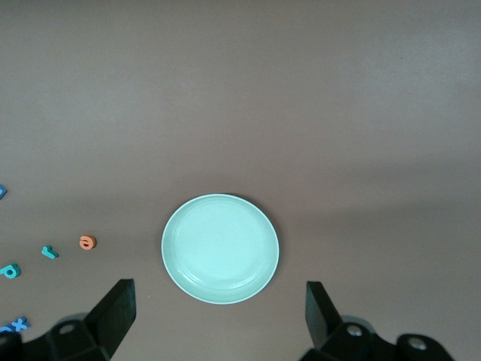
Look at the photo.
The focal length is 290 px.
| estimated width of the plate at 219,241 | 19.8 cm |
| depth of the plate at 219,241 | 50.6 cm |
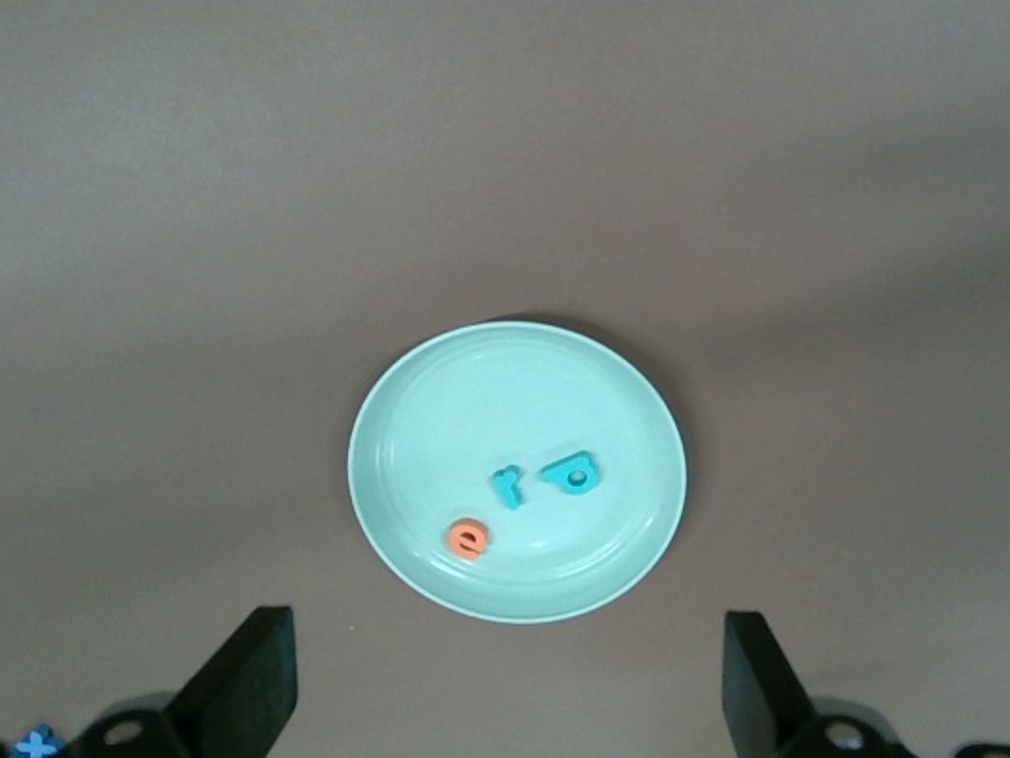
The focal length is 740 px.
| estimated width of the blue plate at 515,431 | 19.8 cm |
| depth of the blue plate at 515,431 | 44.5 cm |
